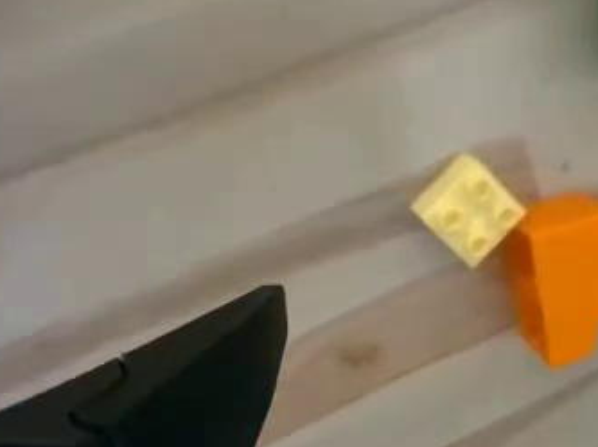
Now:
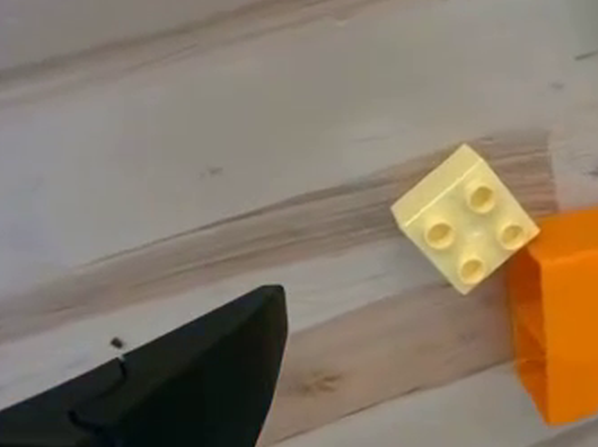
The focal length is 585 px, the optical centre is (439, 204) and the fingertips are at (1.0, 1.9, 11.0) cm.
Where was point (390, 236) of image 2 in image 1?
[411, 230]
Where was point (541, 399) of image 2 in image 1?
[543, 351]
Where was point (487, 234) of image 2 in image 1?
[487, 217]
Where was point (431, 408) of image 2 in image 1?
[457, 371]
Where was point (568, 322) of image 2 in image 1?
[556, 281]
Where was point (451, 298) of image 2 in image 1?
[464, 278]
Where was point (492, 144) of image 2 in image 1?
[484, 150]
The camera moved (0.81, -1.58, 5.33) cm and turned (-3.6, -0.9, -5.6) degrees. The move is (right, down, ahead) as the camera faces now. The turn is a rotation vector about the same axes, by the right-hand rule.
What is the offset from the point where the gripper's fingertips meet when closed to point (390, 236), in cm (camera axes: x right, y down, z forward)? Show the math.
Match in image 1: (411, 230)
Lens distortion: small
Without the rotation = (411, 230) rotated by (3.6, 0.9, 5.6) degrees = (420, 191)
Parallax in y = 191 - 236 = -45 px
Pixels from centre = 191 - 204 = -13 px
Depth = (focal length * move down - pixels from centre * move ahead) / parallax = (585 * (-1.58) - (-13) * 5.33) / (-45) = (-924.3 - (-69.29)) / (-45) = -855.01 / (-45) = 19.0 cm
Right of the camera = (x - centre x) * depth / focal length = (390 - 439) * 19.0 / 585 = -1.6 cm
Down from the camera = (y - centre y) * depth / focal length = (236 - 204) * 19.0 / 585 = 1.0 cm
From the fingertips = (right, down, depth) - fingertips = (-1.6, 1.0, 19.0) - (1.0, 1.9, 11.0) = (-2.6, -0.9, 8.0) cm
Is that point where the fingertips would close? no
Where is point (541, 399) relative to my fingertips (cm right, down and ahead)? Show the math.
Match in image 1: (543, 351)
Lens distortion: small
Without the rotation = (543, 351) rotated by (3.6, 0.9, 5.6) degrees = (538, 323)
Parallax in y = 323 - 399 = -76 px
Pixels from centre = 323 - 204 = 119 px
Depth = (focal length * move down - pixels from centre * move ahead) / parallax = (585 * (-1.58) - 119 * 5.33) / (-76) = (-924.3 - 634.27) / (-76) = -1558.57 / (-76) = 20.5 cm
Right of the camera = (x - centre x) * depth / focal length = (541 - 439) * 20.5 / 585 = 3.6 cm
Down from the camera = (y - centre y) * depth / focal length = (399 - 204) * 20.5 / 585 = 6.8 cm
From the fingertips = (right, down, depth) - fingertips = (3.6, 6.8, 20.5) - (1.0, 1.9, 11.0) = (2.6, 4.9, 9.5) cm
Is that point where the fingertips would close? no
